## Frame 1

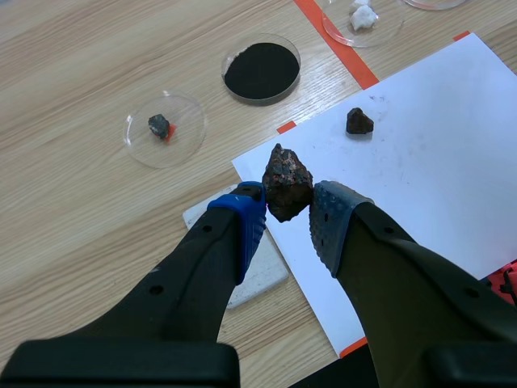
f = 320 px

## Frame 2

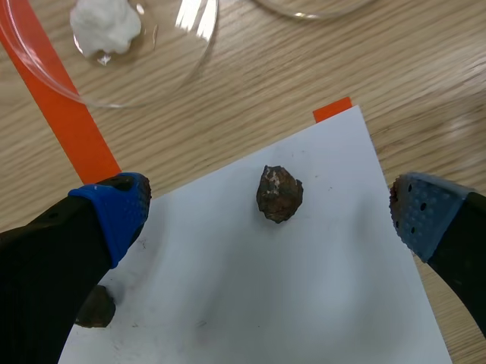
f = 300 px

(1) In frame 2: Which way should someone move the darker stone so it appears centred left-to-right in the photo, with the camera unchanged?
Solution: right
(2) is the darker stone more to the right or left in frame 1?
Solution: left
